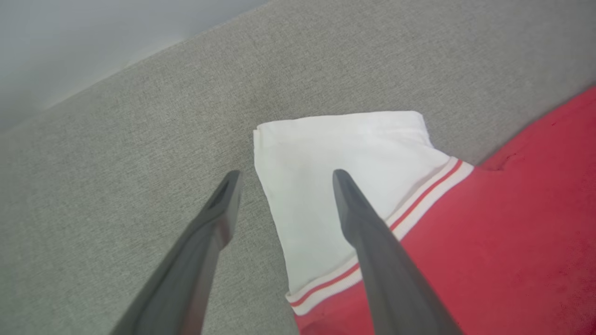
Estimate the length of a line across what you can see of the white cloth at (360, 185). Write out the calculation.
Physical size ≈ 14.5 cm
Endpoints: (271, 210), (447, 162)
Apparent size = √((447 − 271)² + (210 − 162)²) = 182 px
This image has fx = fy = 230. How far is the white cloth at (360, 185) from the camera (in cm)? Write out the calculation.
Depth = focal length × physical size ÷ apparent size = 230 × 14.5 ÷ 182 = 18.3 cm
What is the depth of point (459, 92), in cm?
19.6
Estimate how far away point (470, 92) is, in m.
0.196
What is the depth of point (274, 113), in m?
0.186
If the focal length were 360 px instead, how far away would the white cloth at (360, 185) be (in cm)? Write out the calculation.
Depth = focal length × physical size ÷ apparent size = 360 × 14.5 ÷ 182 = 28.7 cm
